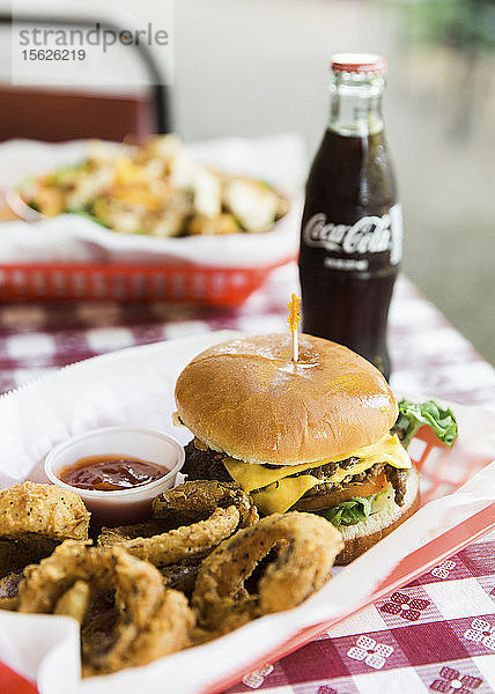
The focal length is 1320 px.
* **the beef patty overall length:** 114 mm
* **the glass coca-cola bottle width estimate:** 57 mm
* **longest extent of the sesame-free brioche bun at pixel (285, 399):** 109 mm
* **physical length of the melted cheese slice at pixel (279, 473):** 88 mm
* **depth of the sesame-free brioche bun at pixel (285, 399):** 645 mm
